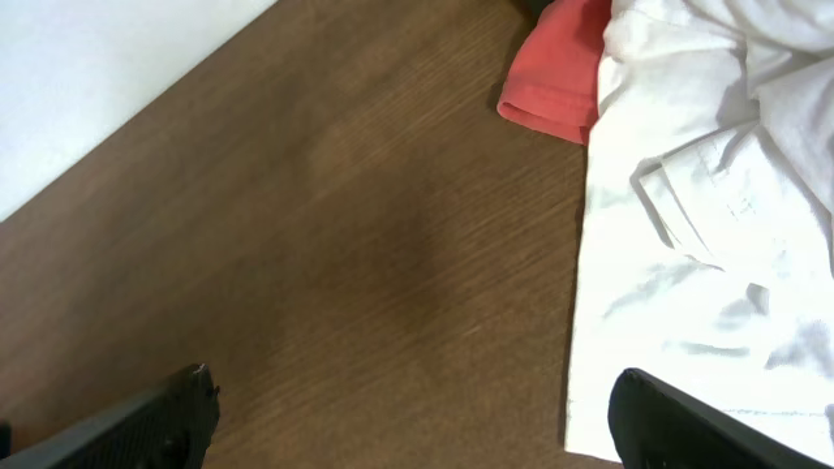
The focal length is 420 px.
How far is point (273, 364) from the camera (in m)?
0.237
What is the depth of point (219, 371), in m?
0.248
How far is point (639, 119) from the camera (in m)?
0.185
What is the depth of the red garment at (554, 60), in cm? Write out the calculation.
True span ≈ 3.8 cm
Opposite edges: (519, 49), (597, 73)
Span in pixels = √((597 - 519)² + (73 - 49)²) = 82 px
Depth = focal length · true span / span in pixels = 420 · 3.8 / 82 = 19.5 cm
